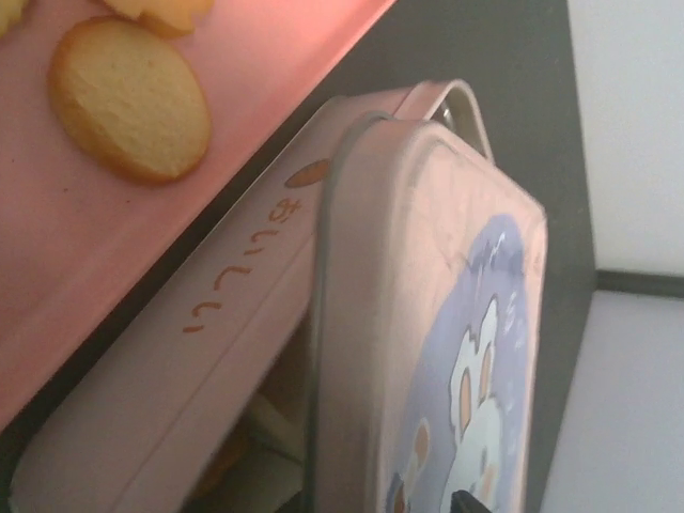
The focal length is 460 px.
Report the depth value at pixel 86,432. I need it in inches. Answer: 4 inches
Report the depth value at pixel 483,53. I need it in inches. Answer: 12 inches
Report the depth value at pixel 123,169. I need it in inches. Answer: 5 inches
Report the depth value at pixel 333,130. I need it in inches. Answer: 7 inches
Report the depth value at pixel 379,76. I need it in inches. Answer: 9 inches
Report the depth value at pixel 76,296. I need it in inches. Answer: 5 inches
